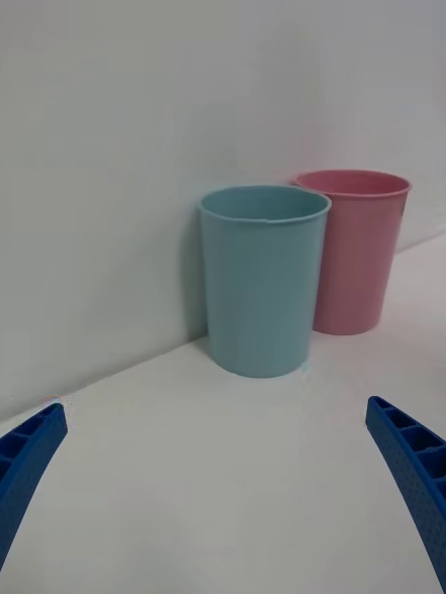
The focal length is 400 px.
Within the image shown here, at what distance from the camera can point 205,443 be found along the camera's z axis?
0.440 meters

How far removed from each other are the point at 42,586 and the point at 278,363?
34.0cm

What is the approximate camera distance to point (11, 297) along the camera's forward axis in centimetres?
44.0

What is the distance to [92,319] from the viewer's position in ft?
1.670

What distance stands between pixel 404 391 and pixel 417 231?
538 mm

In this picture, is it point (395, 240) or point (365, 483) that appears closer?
point (365, 483)

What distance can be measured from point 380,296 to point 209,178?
0.318 metres

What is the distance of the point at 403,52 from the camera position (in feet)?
2.181

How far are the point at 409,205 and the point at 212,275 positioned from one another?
563mm

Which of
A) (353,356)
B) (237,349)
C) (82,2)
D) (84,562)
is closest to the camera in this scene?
(84,562)

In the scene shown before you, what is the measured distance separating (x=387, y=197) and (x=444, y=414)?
0.276 m

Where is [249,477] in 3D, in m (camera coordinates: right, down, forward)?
(0.026, 0.181, 0.397)

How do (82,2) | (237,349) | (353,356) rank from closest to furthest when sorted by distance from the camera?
(82,2), (237,349), (353,356)

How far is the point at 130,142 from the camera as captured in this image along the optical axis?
1.498 feet

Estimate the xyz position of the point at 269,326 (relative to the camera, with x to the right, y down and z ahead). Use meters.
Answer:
(0.058, 0.038, 0.501)

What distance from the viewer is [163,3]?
42.3 centimetres

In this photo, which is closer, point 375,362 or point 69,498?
point 69,498

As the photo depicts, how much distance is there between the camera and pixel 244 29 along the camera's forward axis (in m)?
0.487

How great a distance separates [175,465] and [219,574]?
0.120 meters

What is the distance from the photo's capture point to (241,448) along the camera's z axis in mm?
431

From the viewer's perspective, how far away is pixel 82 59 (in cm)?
39.8

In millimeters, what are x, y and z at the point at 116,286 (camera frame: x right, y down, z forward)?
(-137, -14, 513)
